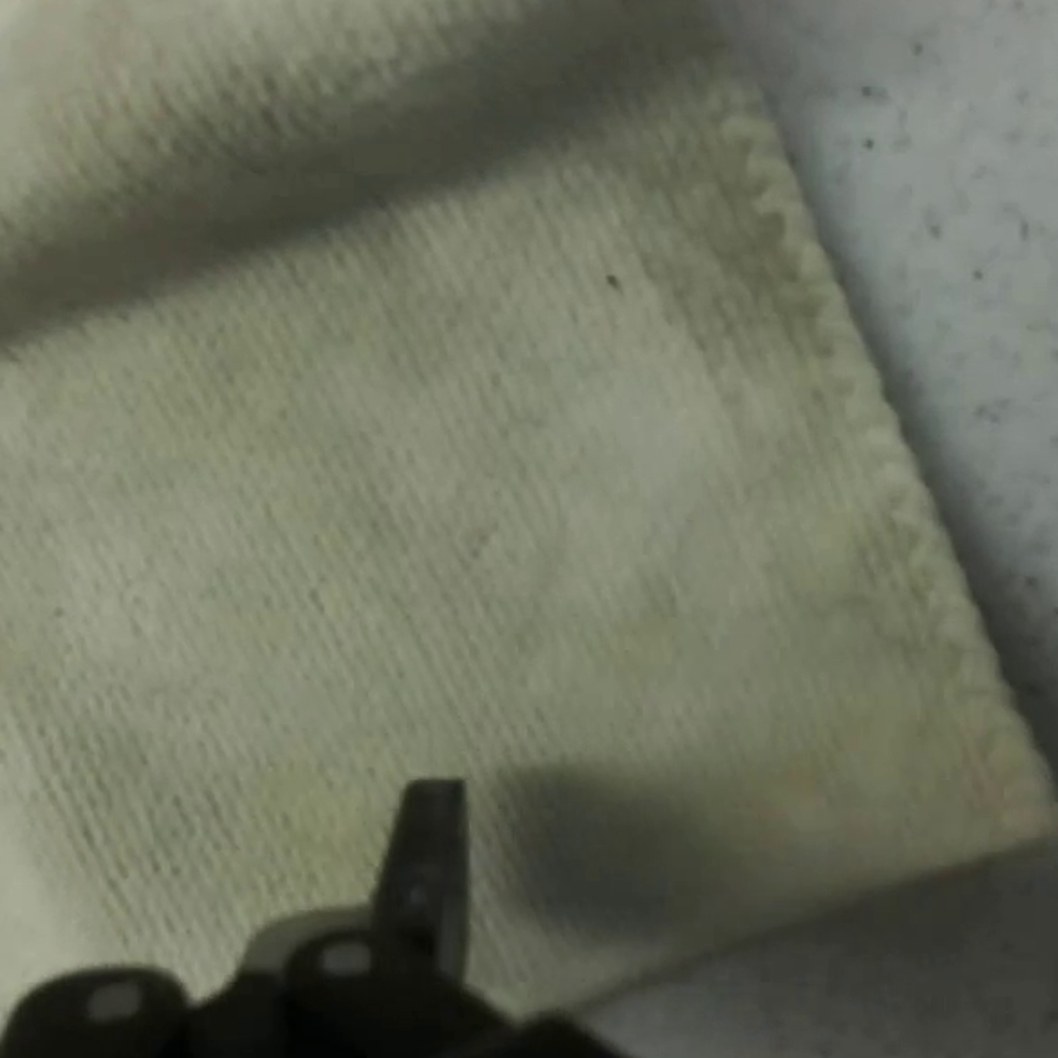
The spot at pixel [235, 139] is 31 millimeters above the table.
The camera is 170 millimeters above the table.
